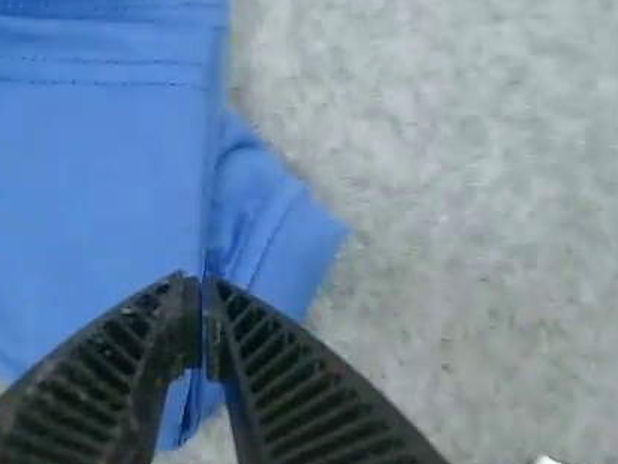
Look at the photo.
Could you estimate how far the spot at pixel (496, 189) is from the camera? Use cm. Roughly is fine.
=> 24 centimetres or so.
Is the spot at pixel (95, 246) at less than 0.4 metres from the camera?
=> yes
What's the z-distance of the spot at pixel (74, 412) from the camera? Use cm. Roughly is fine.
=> 9 centimetres from the camera.
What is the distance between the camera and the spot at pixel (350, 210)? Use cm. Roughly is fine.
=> The spot at pixel (350, 210) sits about 22 centimetres away.
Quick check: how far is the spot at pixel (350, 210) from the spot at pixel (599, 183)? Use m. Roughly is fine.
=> 0.09 metres
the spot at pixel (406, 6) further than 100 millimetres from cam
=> yes
